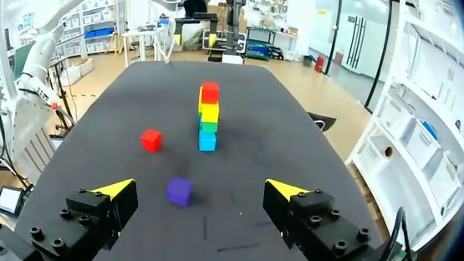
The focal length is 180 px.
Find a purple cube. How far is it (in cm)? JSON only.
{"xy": [178, 191], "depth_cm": 23.6}
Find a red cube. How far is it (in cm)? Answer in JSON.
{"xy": [152, 140], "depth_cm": 32.0}
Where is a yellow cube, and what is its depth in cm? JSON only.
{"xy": [210, 110], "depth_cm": 32.1}
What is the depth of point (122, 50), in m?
4.168
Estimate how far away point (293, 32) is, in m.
3.922
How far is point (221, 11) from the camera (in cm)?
347.7
